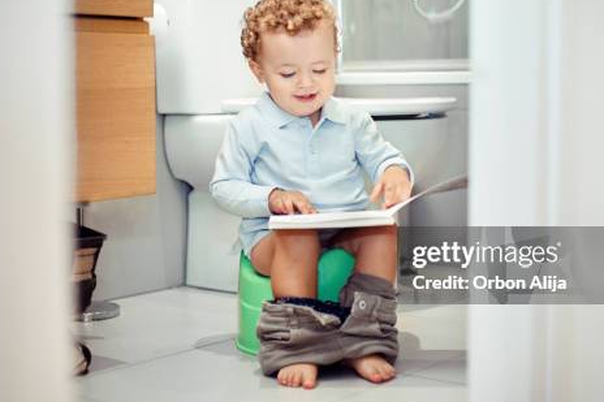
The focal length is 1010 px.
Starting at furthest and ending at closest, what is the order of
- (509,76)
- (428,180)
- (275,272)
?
(428,180) → (275,272) → (509,76)

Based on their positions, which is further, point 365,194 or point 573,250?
point 365,194

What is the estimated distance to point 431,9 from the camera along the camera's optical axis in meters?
2.89

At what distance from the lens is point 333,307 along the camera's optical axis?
5.20ft

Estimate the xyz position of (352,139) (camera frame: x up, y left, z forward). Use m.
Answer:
(0.10, -0.09, 1.73)

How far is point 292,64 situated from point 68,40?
960 mm

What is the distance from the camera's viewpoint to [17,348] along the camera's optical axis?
28.0 inches

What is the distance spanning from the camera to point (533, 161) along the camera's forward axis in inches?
37.8

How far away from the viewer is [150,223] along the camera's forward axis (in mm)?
2246

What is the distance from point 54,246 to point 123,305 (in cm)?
142

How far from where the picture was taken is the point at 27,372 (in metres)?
0.72

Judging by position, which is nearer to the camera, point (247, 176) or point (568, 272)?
point (568, 272)

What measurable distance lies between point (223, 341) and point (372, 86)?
0.74 meters

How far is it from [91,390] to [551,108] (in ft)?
2.75

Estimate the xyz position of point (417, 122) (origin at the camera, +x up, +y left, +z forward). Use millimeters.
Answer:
(154, -227, 1992)

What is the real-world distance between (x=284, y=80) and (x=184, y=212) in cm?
73

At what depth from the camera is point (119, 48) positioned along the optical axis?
1648 mm

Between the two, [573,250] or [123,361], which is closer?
[573,250]

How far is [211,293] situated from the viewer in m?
2.24

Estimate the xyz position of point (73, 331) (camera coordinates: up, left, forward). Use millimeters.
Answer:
(-236, 414, 1854)

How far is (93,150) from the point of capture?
64.1 inches

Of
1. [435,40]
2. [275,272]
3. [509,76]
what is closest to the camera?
[509,76]

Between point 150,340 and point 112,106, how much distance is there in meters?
0.43
